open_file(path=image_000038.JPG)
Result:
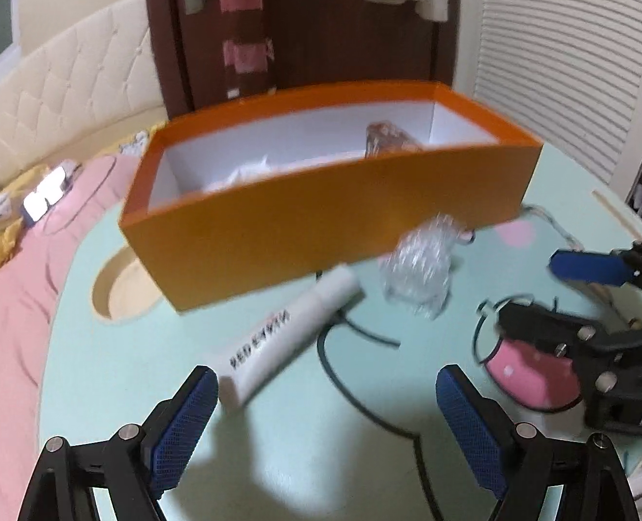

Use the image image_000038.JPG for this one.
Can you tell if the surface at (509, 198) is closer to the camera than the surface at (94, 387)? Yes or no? no
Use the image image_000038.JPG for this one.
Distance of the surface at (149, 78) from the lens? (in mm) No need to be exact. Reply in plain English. 555 mm.
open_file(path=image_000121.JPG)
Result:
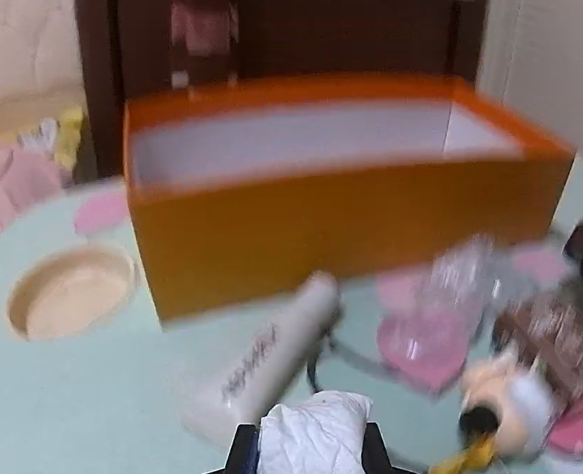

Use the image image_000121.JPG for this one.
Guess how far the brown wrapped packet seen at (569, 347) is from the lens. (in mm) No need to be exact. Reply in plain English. The depth is 150 mm.
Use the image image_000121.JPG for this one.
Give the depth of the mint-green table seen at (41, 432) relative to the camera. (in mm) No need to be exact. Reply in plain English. It's about 140 mm away.
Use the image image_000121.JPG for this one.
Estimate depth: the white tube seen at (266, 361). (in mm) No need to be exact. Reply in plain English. That's 154 mm.
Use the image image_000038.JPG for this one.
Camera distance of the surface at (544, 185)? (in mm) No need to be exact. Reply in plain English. The depth is 232 mm.
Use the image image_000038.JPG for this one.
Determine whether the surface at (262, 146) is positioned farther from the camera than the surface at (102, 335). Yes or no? yes
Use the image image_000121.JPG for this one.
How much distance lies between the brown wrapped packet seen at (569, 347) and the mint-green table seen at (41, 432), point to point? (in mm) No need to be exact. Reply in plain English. Around 221 mm, point to point.
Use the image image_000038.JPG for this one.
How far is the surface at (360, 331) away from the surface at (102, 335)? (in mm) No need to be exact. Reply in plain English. Close to 154 mm.
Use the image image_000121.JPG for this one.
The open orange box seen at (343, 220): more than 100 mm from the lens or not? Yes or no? yes
